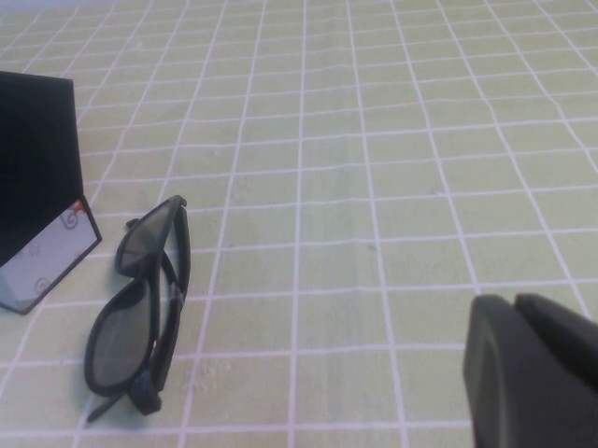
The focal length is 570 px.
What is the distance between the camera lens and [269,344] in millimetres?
307

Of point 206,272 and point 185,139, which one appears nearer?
point 206,272

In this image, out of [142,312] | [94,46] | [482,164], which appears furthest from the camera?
[94,46]

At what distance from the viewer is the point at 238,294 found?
339mm

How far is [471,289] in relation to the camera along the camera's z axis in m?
0.325

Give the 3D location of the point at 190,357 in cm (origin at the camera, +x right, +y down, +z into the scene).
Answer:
(-5.8, 6.5, 30.6)

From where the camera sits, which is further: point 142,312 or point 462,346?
point 142,312

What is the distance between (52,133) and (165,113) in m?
0.202

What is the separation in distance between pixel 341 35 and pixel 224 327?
1.387 feet

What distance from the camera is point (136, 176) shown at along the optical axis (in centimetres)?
44.9

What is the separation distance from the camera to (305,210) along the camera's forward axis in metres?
0.396

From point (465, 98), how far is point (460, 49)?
0.102m

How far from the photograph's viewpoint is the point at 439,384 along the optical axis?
28.0cm

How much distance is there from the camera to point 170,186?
1.425ft

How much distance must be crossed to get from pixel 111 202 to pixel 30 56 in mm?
349

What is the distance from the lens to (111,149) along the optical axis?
485 millimetres

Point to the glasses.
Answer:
[141, 313]

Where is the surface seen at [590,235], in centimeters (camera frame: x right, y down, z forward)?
(17.9, 0.0, 34.9)
